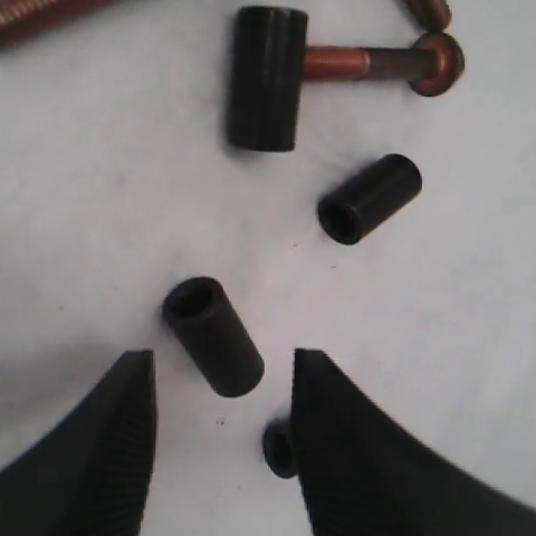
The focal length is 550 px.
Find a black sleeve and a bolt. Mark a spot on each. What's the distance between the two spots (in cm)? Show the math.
Black sleeve: pixel (213, 336), depth ≈ 14.9 cm
Bolt: pixel (385, 61), depth ≈ 17.0 cm
Difference in the image plane ≈ 9.6 cm
Depth difference = 17.0 − 14.9 = 2.1 cm
Distance = √(difference in the image plane² + depth difference²) = √(9.6² + 2.1²) = 9.8 cm
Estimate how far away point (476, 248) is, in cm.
26.4
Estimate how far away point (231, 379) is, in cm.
15.8
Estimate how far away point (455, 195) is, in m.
0.24
